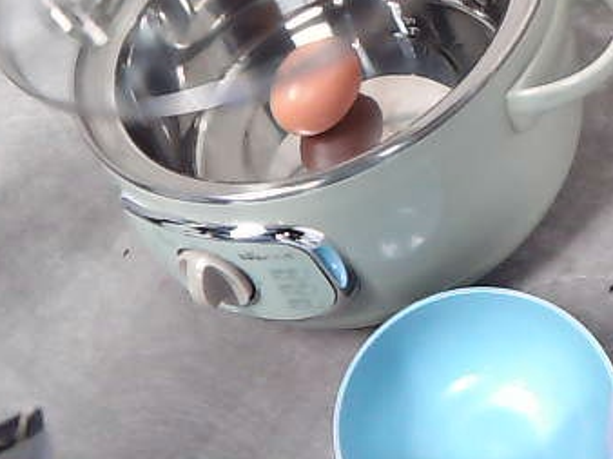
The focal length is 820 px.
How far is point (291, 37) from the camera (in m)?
0.475
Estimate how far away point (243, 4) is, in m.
0.458
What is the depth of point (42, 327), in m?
0.522
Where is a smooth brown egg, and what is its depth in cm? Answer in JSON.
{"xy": [354, 135], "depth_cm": 44.0}
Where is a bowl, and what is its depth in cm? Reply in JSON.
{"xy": [476, 398], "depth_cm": 39.1}
